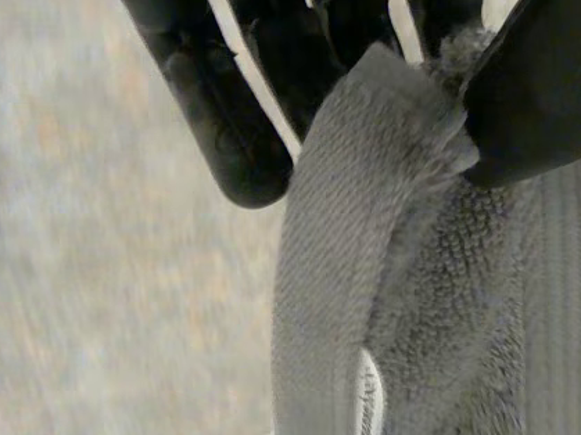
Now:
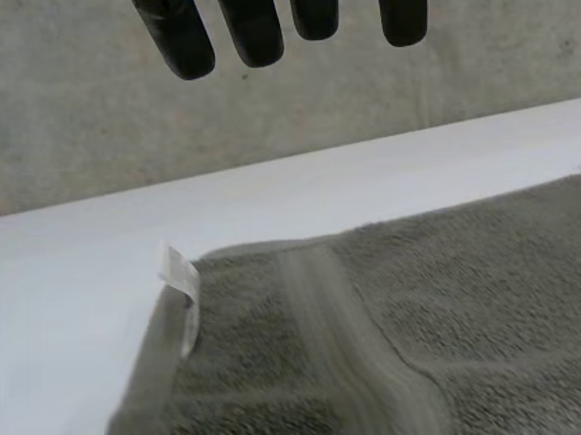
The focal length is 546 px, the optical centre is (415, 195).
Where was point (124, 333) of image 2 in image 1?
out of view
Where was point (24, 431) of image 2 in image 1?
out of view
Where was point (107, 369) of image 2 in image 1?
out of view
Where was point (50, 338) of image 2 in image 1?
out of view
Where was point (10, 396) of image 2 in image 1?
out of view
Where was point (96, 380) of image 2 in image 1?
out of view
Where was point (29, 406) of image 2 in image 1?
out of view
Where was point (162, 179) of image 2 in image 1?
out of view
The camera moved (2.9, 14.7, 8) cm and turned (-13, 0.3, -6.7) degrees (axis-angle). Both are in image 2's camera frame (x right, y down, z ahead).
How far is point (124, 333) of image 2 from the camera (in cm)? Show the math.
In image 1: out of view, so can't triangulate
Depth: about 32.4 cm
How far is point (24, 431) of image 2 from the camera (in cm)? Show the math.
In image 1: out of view, so can't triangulate
Depth: about 25.4 cm
